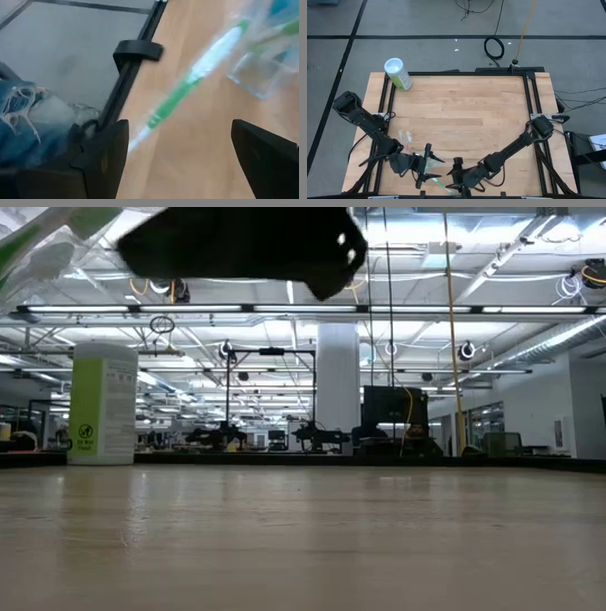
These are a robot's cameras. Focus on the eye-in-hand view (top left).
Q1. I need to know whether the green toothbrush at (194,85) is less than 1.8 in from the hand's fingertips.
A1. nope

